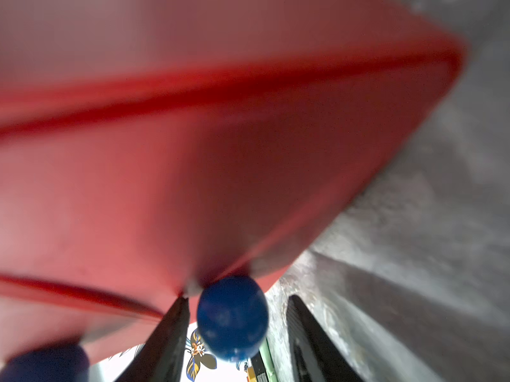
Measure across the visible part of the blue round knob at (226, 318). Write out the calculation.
True size ~ 2.7 cm
Endpoints: (197, 318), (268, 318)
Size in pixels = 268 - 197 = 71 px
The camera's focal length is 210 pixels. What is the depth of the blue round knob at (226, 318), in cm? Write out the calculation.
Depth = focal length * true size / size in pixels = 210 * 2.7 / 71 = 8.0 cm
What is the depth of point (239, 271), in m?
0.083
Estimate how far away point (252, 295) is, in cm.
8.2
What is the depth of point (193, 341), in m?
0.550
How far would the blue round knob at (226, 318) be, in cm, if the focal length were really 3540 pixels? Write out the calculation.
Depth = focal length * true size / size in pixels = 3540 * 2.7 / 71 = 134.6 cm
